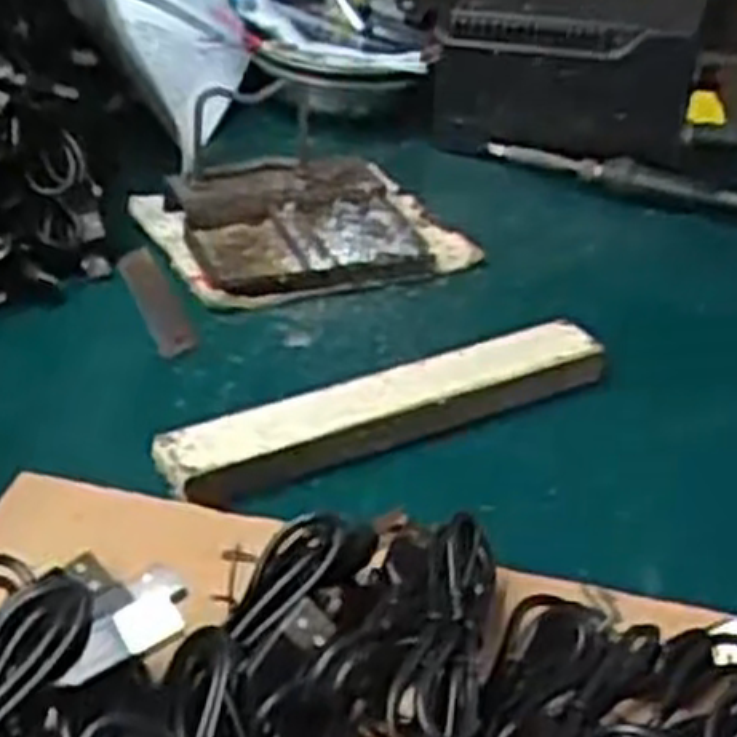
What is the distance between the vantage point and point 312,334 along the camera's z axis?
534 millimetres

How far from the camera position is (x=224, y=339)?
527 mm

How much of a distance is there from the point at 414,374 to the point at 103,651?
23.9cm

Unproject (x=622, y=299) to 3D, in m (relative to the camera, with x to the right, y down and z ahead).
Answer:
(0.125, -0.034, 0.590)

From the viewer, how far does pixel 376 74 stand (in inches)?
28.04

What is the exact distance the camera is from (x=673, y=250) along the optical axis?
643mm

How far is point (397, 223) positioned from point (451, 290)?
0.057m

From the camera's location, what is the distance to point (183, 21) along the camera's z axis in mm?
749

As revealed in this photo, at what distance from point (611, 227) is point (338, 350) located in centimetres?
20.8

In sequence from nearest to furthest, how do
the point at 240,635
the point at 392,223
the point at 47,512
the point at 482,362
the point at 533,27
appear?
the point at 240,635 < the point at 47,512 < the point at 482,362 < the point at 392,223 < the point at 533,27

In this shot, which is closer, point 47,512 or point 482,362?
point 47,512

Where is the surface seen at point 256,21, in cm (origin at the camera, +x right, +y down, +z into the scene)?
(-7.0, -21.5, 73.2)

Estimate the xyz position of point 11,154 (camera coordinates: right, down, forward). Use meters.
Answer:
(-0.165, -0.099, 0.540)

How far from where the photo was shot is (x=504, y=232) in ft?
2.080

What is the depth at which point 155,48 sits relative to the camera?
0.752 metres

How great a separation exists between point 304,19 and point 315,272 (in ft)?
0.878

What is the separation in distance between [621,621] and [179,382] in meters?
0.222

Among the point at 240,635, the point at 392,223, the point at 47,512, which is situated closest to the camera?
the point at 240,635

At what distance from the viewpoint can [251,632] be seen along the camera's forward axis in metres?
0.293

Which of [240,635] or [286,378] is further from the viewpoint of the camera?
[286,378]

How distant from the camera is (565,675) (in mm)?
306

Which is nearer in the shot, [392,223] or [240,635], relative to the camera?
[240,635]

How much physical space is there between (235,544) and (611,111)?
43.1 cm
